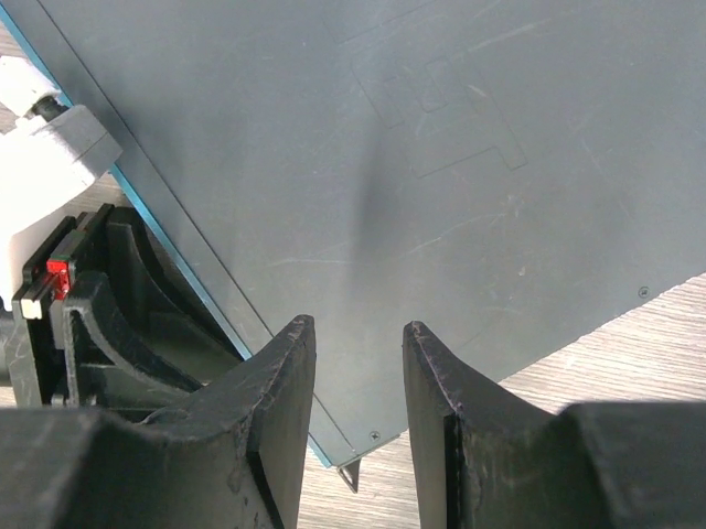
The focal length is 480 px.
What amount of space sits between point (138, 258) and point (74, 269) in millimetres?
41

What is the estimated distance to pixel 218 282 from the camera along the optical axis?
0.790 feet

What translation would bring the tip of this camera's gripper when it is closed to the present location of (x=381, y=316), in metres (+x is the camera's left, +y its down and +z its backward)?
(-0.013, 0.006, -0.089)

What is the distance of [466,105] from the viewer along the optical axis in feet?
0.697

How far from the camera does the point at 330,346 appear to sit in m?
0.244

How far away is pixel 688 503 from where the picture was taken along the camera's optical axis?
2.9 cm

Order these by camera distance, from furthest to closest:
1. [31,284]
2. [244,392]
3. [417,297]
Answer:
[417,297] > [31,284] > [244,392]

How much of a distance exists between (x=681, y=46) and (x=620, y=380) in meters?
0.186

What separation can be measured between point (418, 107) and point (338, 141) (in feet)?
0.129

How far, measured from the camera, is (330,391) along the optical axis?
0.819ft

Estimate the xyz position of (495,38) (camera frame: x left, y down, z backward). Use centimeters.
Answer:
(-6.2, -9.8, -20.5)

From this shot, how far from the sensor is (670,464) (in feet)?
0.100

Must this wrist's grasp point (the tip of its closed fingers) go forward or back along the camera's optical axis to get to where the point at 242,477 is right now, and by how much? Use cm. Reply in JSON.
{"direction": "back", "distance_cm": 8.6}

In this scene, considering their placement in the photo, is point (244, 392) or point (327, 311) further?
point (327, 311)

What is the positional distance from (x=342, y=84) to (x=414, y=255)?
0.279 feet

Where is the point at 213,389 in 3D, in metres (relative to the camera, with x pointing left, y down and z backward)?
(0.026, 0.023, -0.089)

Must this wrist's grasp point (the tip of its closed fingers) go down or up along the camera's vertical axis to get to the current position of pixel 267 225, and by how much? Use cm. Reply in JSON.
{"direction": "up", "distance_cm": 3.9}

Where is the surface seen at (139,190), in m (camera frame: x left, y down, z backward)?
(0.103, -0.036, -0.233)

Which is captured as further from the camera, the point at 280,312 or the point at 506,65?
the point at 280,312

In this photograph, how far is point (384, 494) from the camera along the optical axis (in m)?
0.312

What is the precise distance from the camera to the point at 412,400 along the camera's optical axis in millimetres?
108

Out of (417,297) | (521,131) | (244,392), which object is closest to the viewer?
(244,392)

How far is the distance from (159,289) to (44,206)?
79mm

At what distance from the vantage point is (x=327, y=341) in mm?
244

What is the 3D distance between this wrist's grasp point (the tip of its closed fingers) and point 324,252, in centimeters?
8.9

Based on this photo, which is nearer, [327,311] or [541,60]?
[541,60]

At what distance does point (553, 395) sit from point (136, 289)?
24.6 centimetres
